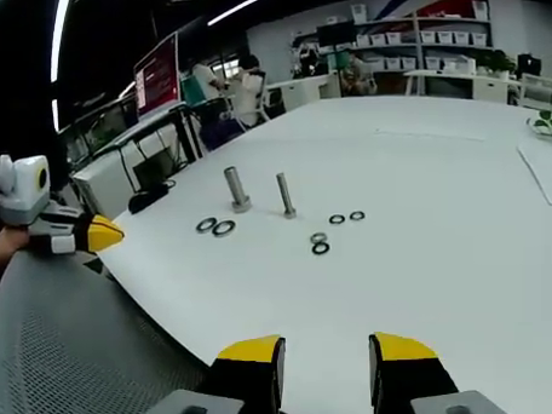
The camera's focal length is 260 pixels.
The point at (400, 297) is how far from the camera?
roughly 18.5 cm

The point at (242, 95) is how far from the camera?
roughly 236.0 cm

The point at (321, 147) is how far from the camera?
roughly 55.7 cm

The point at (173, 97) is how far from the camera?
roughly 71.2 cm

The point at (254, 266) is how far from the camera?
roughly 27.2 cm

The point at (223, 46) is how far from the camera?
roughly 498.9 cm

